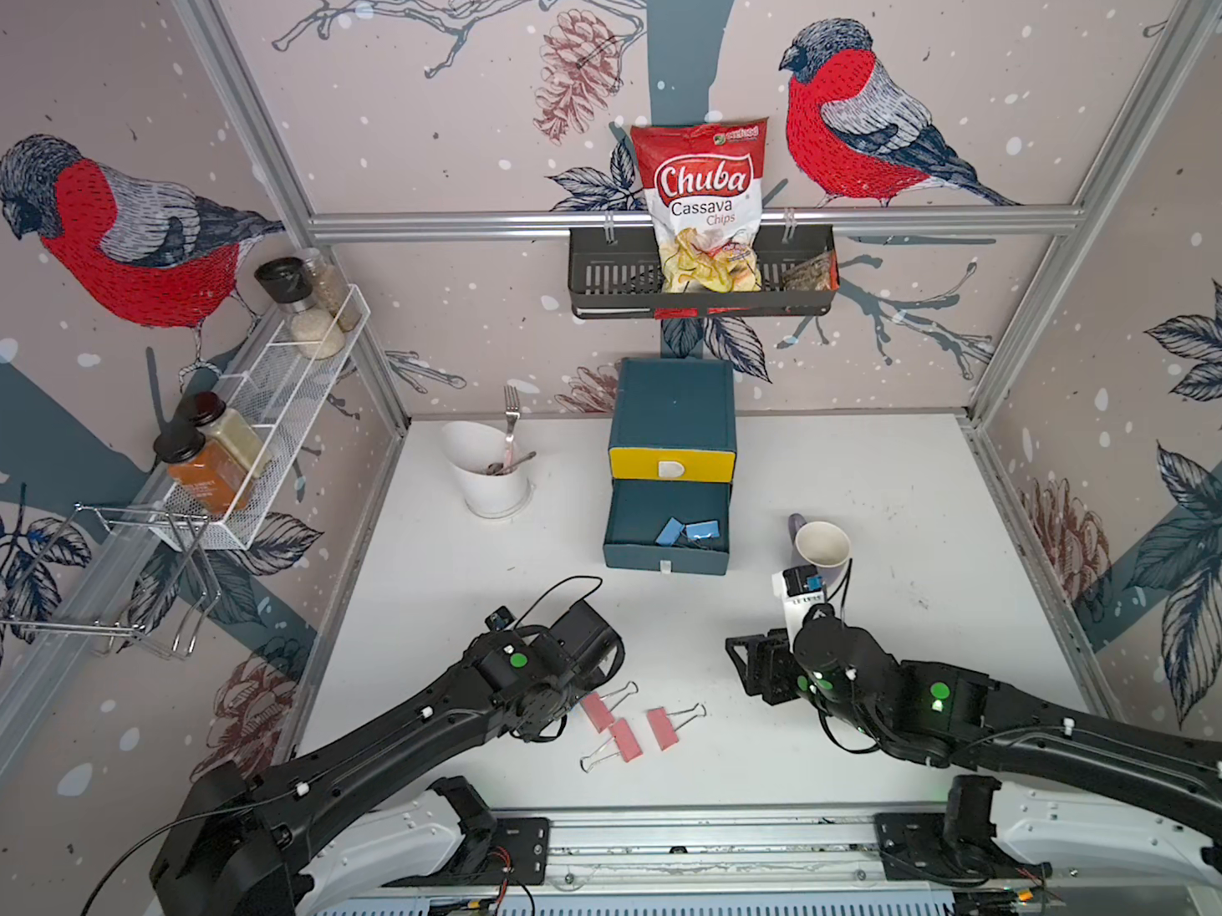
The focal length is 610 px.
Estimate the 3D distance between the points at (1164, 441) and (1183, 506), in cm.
9.3
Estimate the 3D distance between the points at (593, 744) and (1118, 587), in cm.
80.4
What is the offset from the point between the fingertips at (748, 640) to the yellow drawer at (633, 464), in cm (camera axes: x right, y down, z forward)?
-14.9, -22.1, 14.2
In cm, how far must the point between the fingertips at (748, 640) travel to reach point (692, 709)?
17.3
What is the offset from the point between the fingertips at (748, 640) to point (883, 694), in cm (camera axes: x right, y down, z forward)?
9.1, -1.1, -20.8
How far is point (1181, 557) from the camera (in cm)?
79.7
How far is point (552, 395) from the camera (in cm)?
124.8
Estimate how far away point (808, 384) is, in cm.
123.2
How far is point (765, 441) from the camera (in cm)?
119.6
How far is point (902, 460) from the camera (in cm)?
116.6
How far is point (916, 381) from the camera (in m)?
1.229
